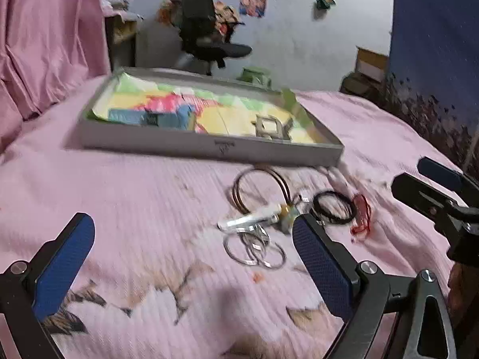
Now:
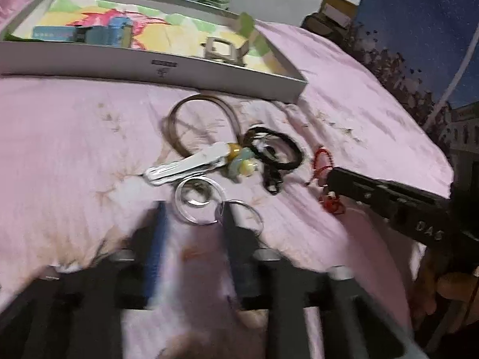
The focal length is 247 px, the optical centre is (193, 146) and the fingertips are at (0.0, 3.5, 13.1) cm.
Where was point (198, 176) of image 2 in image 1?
[258, 229]
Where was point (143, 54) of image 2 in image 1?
[207, 136]
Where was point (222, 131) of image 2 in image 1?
[274, 196]
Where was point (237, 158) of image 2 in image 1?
[287, 216]
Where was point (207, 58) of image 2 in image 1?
[259, 136]
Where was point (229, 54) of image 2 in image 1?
[277, 130]
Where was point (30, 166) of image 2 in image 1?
[127, 221]
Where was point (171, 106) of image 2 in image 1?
[233, 177]
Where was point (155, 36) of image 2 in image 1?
[211, 118]
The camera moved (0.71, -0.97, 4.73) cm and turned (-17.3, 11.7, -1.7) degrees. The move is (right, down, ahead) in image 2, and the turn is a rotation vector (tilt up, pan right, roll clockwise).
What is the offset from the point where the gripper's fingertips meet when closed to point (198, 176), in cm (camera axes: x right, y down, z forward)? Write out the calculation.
In image 1: (258, 229)
Lens distortion: too large to triangulate
Estimated depth ≈ 14.5 cm
Right of the camera = (x − centre x) × depth / focal length = (198 − 193) × 14.5 / 247 = 0.3 cm
Down from the camera = (y − centre y) × depth / focal length = (176 − 146) × 14.5 / 247 = 1.8 cm
Offset = (right, down, depth) − fingertips = (0.3, 1.8, 14.5) − (0.0, 3.5, 13.1) = (0.3, -1.7, 1.4) cm
Between the fingers? no
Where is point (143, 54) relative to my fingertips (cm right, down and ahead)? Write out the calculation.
In image 1: (207, 136)
Lens distortion: too large to triangulate
Estimated depth ≈ 19.9 cm
Right of the camera ≈ -4.3 cm
Down from the camera ≈ -8.0 cm
Offset = (right, down, depth) − fingertips = (-4.3, -8.0, 19.9) − (0.0, 3.5, 13.1) = (-4.3, -11.5, 6.8) cm
Between the fingers? no
